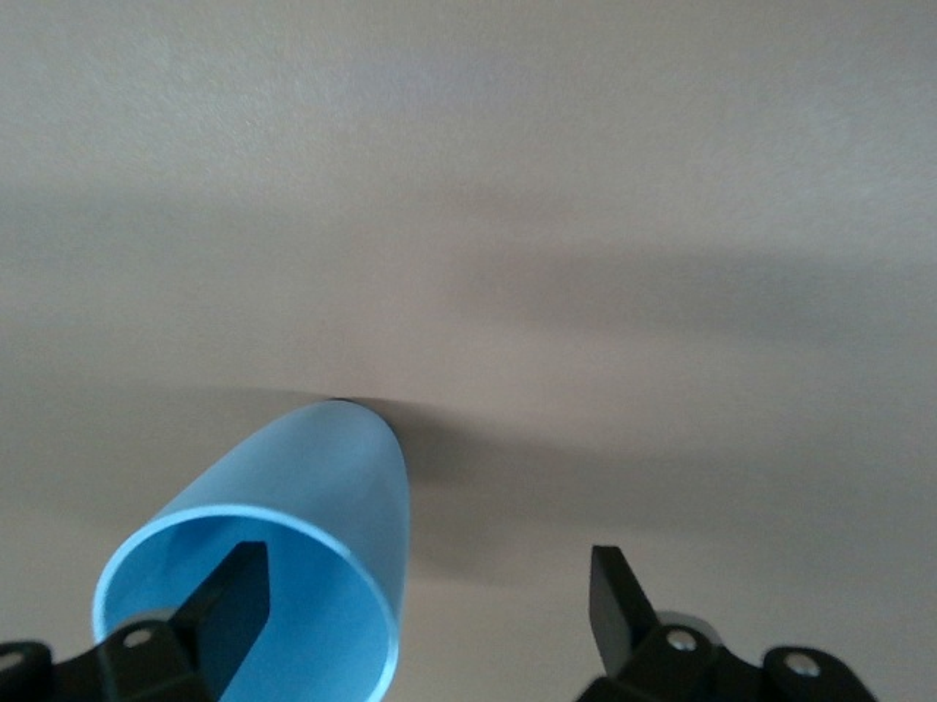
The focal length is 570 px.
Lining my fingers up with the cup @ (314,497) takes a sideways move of 31 mm to the left.
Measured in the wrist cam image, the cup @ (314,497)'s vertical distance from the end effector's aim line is 23 mm up.
